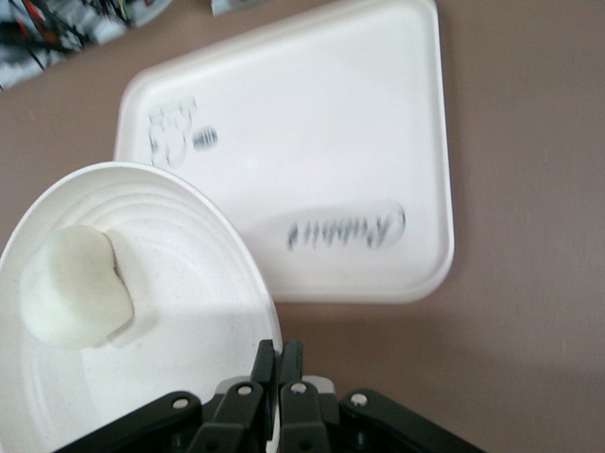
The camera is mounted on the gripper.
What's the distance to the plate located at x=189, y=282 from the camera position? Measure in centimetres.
roughly 19.4 centimetres
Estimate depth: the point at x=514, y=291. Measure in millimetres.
roughly 202 millimetres
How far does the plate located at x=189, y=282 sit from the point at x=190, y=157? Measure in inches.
roughly 6.2 inches
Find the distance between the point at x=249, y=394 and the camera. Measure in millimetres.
roughly 114 millimetres
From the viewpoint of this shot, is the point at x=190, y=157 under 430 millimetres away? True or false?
true
